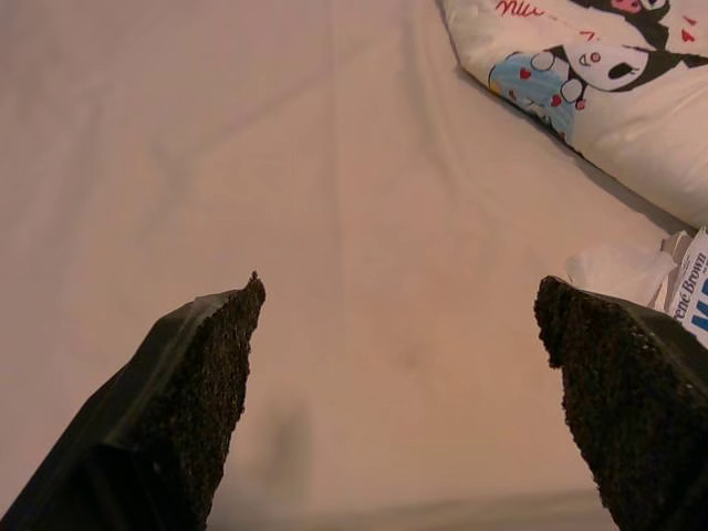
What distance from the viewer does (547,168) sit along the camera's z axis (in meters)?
0.535

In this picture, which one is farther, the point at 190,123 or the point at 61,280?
the point at 190,123

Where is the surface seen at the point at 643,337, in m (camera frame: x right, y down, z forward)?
(0.046, 0.012, 0.071)

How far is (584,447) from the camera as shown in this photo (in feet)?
0.278

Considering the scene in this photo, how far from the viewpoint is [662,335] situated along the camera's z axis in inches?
2.79

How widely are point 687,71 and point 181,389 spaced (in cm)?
60.5

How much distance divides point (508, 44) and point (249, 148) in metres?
0.353

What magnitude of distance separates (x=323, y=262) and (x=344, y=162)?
5.36 inches

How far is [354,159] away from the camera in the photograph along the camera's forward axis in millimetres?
519

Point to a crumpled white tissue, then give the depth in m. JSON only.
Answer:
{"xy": [621, 270], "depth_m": 0.466}

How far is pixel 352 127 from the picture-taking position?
54.6cm

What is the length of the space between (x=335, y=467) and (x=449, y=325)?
0.530 ft

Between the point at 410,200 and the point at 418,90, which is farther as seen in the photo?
the point at 418,90

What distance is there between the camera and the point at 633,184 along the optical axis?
0.504 meters

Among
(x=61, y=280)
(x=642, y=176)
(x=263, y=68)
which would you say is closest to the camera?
(x=61, y=280)

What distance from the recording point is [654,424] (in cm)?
6.6

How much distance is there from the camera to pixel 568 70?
1.643 feet

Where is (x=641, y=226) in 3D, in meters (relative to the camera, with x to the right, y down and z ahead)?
(0.324, -0.038, 0.499)
